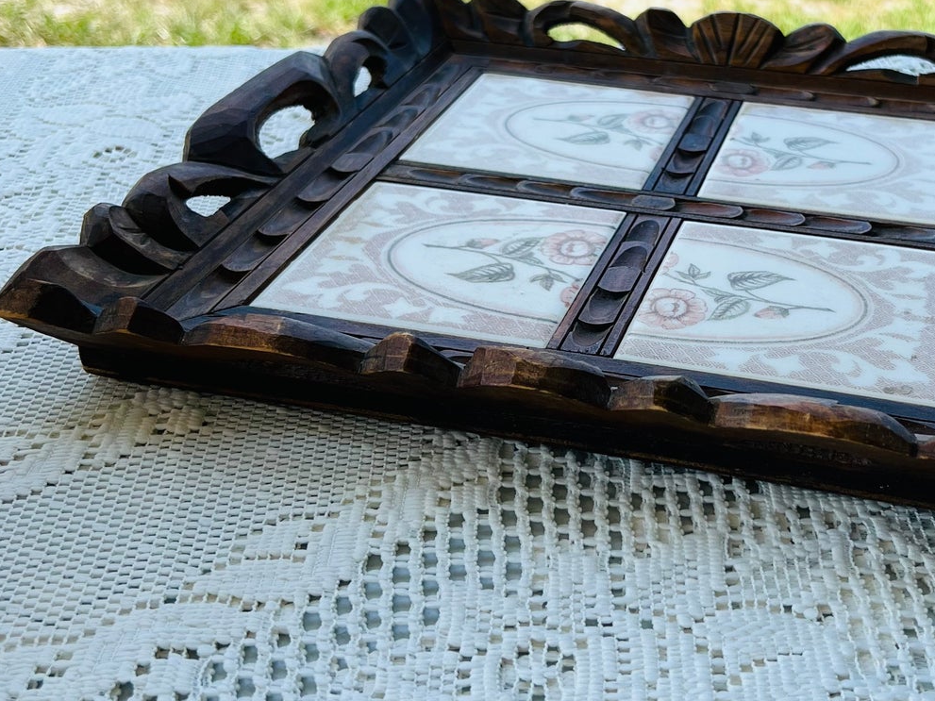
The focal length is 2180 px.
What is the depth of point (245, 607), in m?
0.615
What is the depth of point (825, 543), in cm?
64.2
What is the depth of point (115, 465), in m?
0.662
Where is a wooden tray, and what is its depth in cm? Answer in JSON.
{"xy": [656, 246], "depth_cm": 73.6}
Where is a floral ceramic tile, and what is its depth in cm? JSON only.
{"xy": [446, 263], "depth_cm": 72.2}
